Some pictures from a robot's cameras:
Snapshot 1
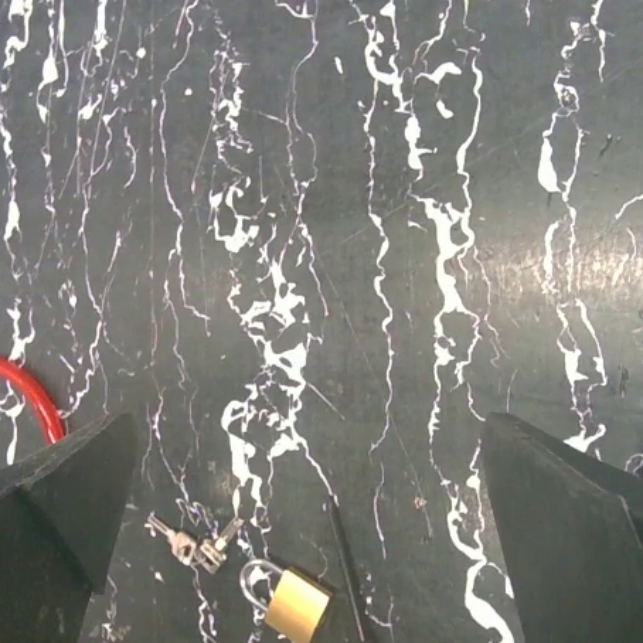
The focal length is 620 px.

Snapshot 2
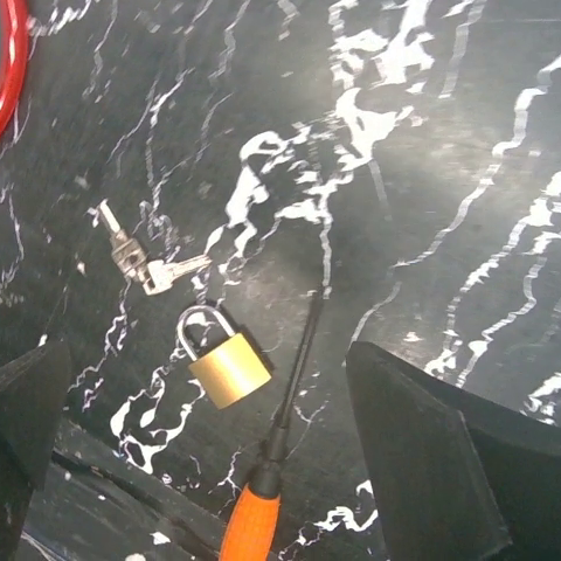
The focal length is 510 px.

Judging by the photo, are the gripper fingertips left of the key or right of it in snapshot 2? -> right
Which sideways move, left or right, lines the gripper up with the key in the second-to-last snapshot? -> left
